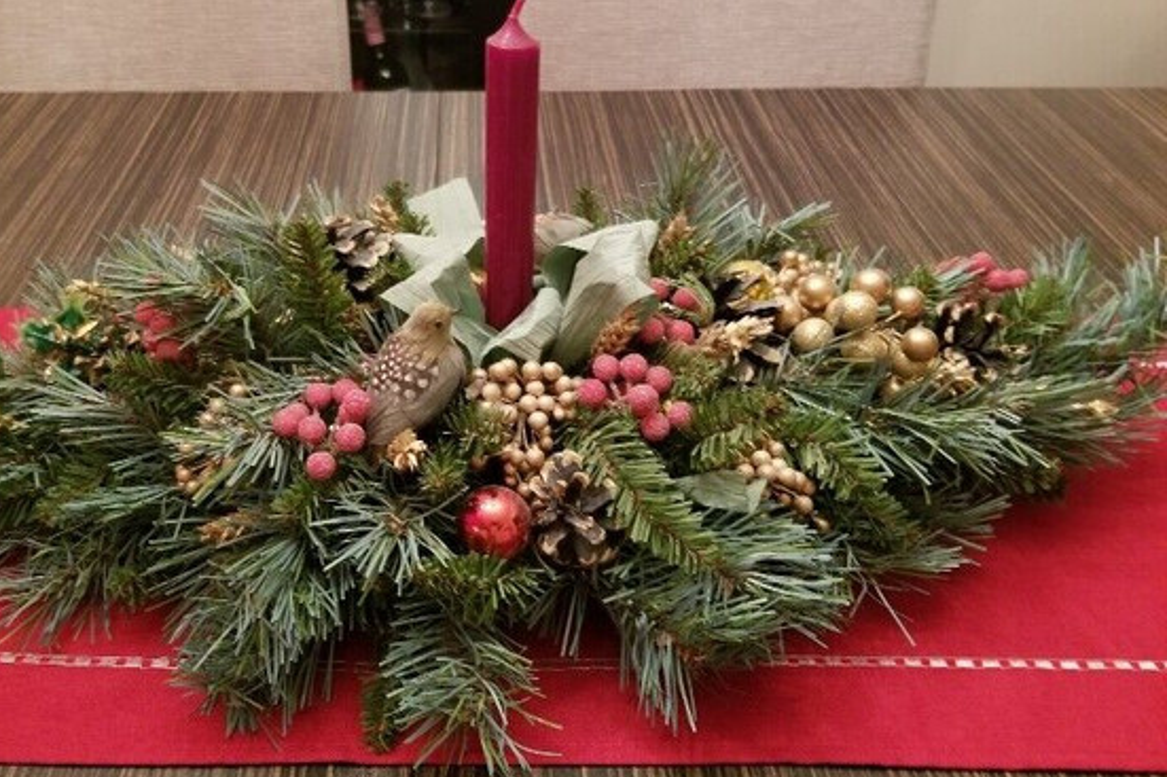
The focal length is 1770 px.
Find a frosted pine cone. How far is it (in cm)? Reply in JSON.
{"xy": [570, 513], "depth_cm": 77.7}
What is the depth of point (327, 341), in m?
0.849
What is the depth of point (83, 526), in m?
0.829
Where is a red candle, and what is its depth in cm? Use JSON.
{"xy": [507, 168], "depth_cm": 79.6}
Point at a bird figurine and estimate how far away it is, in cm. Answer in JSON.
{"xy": [414, 373], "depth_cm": 78.0}
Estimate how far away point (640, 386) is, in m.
0.811
